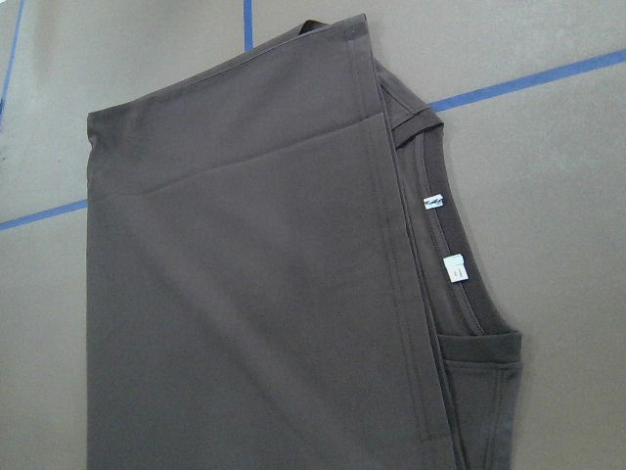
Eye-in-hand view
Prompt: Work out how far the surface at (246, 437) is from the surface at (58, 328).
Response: Roughly 0.246 m.

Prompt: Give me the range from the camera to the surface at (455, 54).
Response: Roughly 0.377 m.

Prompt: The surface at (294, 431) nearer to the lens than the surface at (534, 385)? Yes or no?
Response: No.

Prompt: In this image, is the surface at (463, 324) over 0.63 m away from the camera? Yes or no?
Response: No.

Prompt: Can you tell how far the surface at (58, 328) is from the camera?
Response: Roughly 0.462 m.

